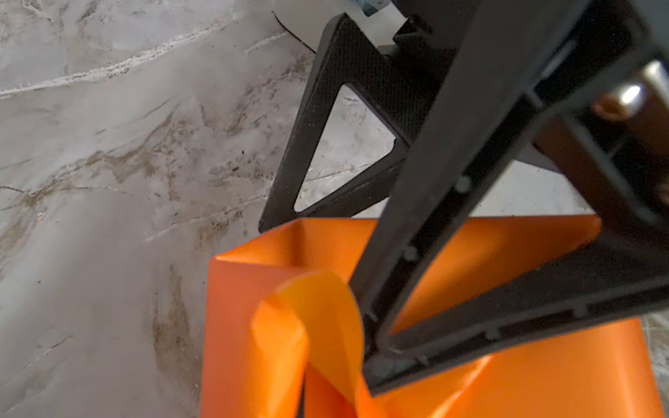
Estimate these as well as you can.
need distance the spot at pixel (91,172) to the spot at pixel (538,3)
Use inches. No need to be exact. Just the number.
10
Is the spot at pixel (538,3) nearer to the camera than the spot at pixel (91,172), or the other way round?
spot at pixel (538,3)
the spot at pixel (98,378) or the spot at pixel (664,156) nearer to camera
spot at pixel (664,156)
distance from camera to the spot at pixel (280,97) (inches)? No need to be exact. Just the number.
12
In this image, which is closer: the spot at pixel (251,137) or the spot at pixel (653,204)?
spot at pixel (653,204)
